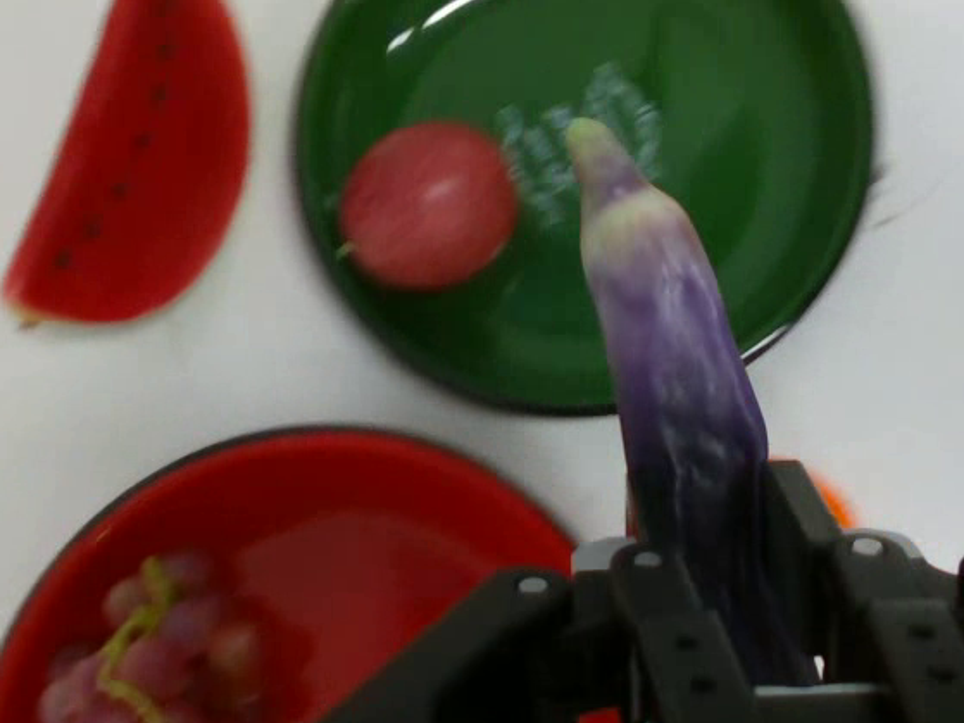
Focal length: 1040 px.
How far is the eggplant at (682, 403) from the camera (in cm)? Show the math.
Real span ≈ 2.5 cm
Endpoints: (620, 416), (752, 389)
Span in the image = sqrt((752 - 620)^2 + (416 - 389)^2) = 135 px
Depth = focal length * real span / span in the image = 1040 * 2.5 / 135 = 19.3 cm
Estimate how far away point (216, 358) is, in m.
0.428
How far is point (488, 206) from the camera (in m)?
0.381
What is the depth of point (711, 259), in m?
0.410
